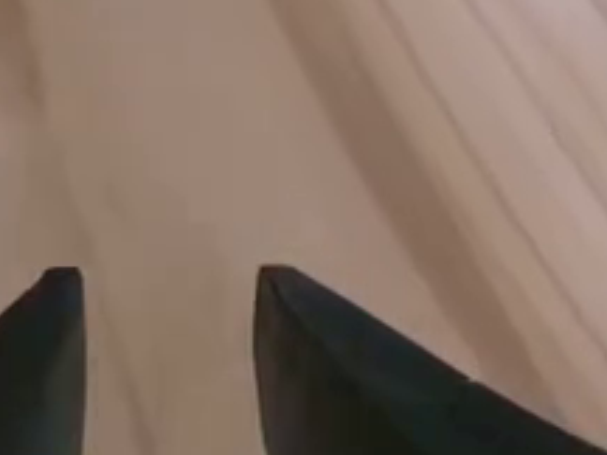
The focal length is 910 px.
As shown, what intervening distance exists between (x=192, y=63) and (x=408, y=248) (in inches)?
4.65

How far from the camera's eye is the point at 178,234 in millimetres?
349

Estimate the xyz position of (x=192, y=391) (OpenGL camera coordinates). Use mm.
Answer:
(-39, -57, -320)

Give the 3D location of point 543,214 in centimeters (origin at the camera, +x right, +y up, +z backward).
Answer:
(9.0, 0.6, -38.7)

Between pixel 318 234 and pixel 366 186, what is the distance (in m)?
0.031

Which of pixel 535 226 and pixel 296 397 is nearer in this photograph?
pixel 296 397

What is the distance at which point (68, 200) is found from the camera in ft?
1.132

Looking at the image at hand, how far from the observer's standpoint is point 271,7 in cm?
41.5

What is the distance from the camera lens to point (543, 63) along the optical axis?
0.428 metres

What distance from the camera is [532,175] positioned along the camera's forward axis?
395 millimetres

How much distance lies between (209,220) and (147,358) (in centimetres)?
6.1

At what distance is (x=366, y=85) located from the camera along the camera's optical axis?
403 millimetres

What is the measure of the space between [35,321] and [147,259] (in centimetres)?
25.7

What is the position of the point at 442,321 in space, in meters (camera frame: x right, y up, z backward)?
(0.048, -0.033, -0.354)

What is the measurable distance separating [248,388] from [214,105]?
122 mm

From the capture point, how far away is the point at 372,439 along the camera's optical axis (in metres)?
0.077

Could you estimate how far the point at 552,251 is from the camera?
1.245 ft

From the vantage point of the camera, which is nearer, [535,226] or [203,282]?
[203,282]

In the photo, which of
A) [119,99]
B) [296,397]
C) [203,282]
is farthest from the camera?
[119,99]

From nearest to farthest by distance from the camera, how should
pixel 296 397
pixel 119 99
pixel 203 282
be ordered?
pixel 296 397
pixel 203 282
pixel 119 99

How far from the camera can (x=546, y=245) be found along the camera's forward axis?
380 mm

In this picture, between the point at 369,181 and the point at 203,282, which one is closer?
the point at 203,282

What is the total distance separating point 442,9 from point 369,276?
5.70 inches
